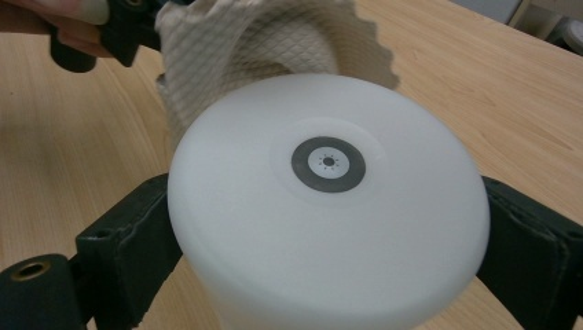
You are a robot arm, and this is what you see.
Operator: distance camera the white canister at (323, 206)
(A) 10 cm
(B) 16 cm
(C) 25 cm
(D) 7 cm
Robot: D
Operator: Depth reading at the point at (213, 191)?
(A) 4 cm
(B) 7 cm
Robot: B
Operator: Can you tell me whether the point at (508, 102) or the point at (481, 160) is closer to the camera?
(A) the point at (508, 102)
(B) the point at (481, 160)
Robot: B
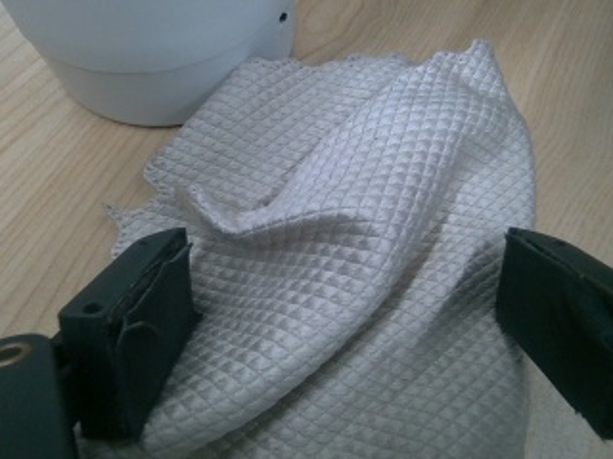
Operator: distance camera the cloth at (355, 238)
(A) 11 cm
(B) 8 cm
(C) 15 cm
Robot: B
Operator: Depth reading at the point at (232, 318)?
(A) 2 cm
(B) 8 cm
(C) 4 cm
(D) 15 cm
Robot: B
Operator: Can you tell me whether the point at (58, 218) or the point at (441, 222) is closer to the camera?
(A) the point at (441, 222)
(B) the point at (58, 218)
Robot: A
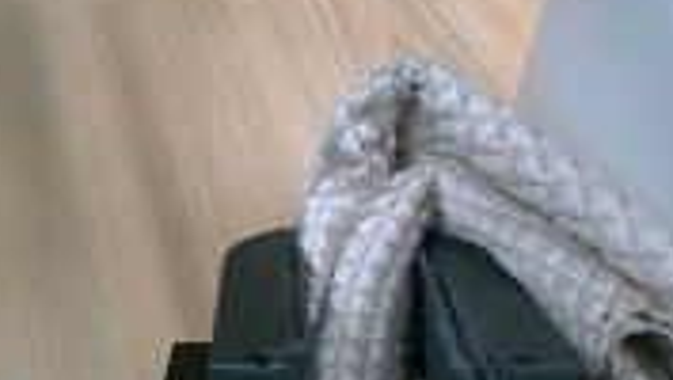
Operator: distance camera the point at (20, 20)
(A) 24 cm
(B) 6 cm
(C) 12 cm
(D) 46 cm
Robot: A
Operator: Depth reading at the point at (629, 218)?
(A) 28 cm
(B) 9 cm
(C) 5 cm
(D) 16 cm
Robot: B
Operator: Can you tell me whether the point at (96, 336) or the point at (325, 359) is closer to the camera?
(A) the point at (96, 336)
(B) the point at (325, 359)
Robot: B
